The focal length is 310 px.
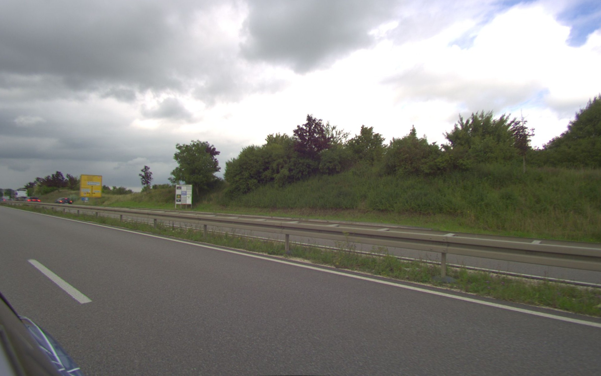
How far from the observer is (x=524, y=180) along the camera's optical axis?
70.6ft

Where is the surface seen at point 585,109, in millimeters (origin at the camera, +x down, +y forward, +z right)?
(-6343, 26366, 24418)

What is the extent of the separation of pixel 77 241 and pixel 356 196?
22.5 m

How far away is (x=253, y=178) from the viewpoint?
41.3 m

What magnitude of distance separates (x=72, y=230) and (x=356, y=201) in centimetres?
2102

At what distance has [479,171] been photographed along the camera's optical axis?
24479 millimetres

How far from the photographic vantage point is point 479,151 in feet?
93.9

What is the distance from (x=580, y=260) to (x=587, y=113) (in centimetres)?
2868

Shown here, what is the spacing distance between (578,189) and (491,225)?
573 cm

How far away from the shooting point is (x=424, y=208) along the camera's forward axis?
75.5 feet

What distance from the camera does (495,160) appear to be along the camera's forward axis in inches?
1086

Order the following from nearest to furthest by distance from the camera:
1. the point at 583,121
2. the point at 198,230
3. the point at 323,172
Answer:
1. the point at 198,230
2. the point at 583,121
3. the point at 323,172

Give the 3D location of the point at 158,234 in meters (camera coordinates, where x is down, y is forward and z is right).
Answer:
(1.74, 11.72, -5.17)

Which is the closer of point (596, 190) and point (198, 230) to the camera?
point (198, 230)

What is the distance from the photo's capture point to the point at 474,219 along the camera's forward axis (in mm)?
20198

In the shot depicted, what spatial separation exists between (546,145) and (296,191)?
23.4 meters

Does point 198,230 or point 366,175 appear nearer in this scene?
point 198,230

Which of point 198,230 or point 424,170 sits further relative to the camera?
point 424,170

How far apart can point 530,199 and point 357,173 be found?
50.0ft

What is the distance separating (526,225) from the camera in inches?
722

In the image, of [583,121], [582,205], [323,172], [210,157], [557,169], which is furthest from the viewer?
[210,157]

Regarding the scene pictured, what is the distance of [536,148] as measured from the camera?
26869 mm

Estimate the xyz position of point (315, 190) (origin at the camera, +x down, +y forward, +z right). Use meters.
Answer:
(0.38, 33.03, 2.12)
